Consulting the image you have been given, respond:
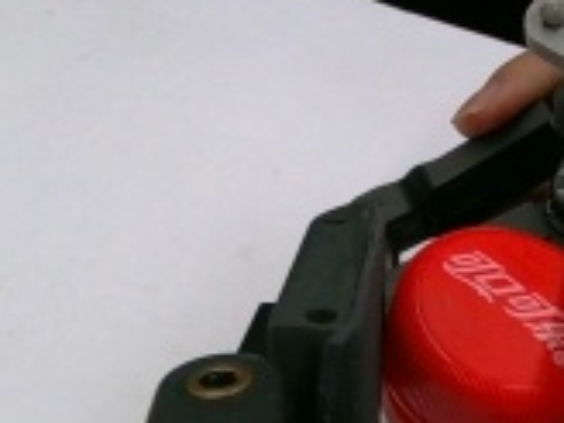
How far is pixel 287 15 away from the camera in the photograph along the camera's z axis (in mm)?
508

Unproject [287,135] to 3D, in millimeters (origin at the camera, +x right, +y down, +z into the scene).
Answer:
(5, -41, 418)

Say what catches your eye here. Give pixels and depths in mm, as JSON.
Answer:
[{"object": "red cap", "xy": [496, 328], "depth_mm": 94}]

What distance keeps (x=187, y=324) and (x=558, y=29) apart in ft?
0.79

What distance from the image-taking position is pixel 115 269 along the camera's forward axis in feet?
1.14

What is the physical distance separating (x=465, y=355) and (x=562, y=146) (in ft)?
0.30

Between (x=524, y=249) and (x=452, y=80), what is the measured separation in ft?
1.25

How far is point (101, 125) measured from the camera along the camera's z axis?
1.371ft

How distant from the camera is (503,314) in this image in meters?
0.10

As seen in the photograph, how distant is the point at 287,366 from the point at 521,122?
110 millimetres

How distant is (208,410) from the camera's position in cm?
7.0

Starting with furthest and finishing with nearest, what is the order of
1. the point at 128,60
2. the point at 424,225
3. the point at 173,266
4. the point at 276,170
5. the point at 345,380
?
the point at 128,60
the point at 276,170
the point at 173,266
the point at 424,225
the point at 345,380

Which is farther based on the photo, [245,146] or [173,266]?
[245,146]

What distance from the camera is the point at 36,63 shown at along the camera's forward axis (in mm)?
453

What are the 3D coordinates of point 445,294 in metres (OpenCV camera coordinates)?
(0.022, 0.011, 0.099)

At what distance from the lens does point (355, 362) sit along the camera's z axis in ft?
0.25

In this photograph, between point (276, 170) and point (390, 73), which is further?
point (390, 73)

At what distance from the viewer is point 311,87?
45.2 centimetres
